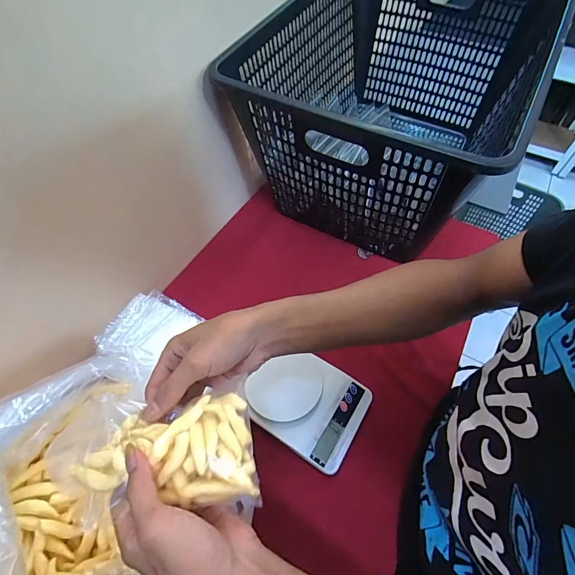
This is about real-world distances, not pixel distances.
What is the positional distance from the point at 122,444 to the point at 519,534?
0.936 ft

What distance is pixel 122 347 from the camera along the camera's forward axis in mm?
506

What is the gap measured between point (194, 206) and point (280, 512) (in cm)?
52.7

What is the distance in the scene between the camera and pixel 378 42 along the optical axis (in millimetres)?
827

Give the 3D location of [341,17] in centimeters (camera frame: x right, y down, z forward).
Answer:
(11.9, -60.0, 75.4)

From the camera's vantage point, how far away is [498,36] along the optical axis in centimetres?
71.3

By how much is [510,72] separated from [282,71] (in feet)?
1.71

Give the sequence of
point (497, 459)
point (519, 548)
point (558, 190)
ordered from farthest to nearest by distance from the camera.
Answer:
point (558, 190) → point (497, 459) → point (519, 548)

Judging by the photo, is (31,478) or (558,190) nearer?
(31,478)

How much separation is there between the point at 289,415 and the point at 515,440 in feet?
1.00

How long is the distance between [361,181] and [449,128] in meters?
0.53

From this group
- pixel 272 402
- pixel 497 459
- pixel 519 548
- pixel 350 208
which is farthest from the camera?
pixel 350 208

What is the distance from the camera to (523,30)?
693mm

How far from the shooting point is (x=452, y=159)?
37.6cm

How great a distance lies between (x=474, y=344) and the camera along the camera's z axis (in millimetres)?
537

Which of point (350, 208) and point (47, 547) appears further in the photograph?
point (350, 208)

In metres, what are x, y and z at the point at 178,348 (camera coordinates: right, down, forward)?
(-0.098, 0.054, 0.322)

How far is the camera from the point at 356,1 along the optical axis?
77.4cm

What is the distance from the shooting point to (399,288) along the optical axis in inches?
14.36

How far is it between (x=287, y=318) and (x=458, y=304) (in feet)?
0.61

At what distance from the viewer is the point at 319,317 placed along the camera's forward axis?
34.2cm

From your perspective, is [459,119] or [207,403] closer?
[207,403]

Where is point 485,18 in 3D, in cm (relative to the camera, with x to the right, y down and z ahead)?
(41.9, -56.8, 71.1)
